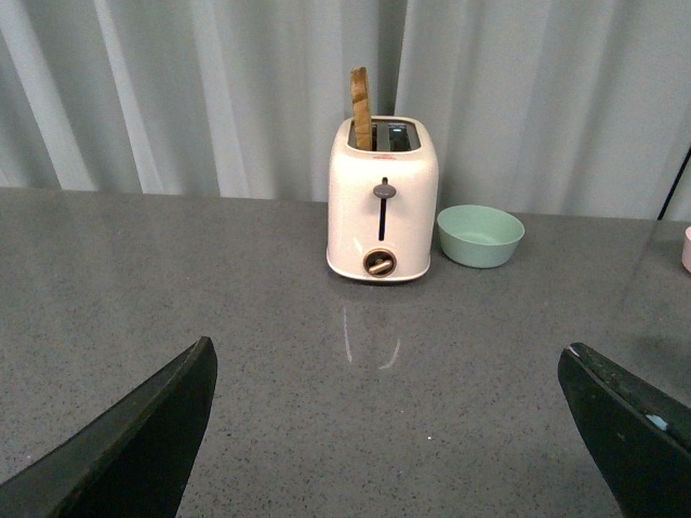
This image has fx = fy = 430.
Question: What's the range from the camera to the surface at (70,239) (cm)?
Answer: 65.4 centimeters

Question: If you measured from the camera, would the toaster at pixel (382,199) or the surface at (228,483) be closer?
Answer: The surface at (228,483)

Question: What's the depth of the surface at (335,400) in this frame (cm)?
Answer: 39.5 centimeters

Question: Estimate the distance from the camera to the surface at (533,58). Measure in cm.
Answer: 60.6 centimeters

Question: farther from camera: the surface at (673,385) than the surface at (168,199)? Return a boolean.
Answer: False

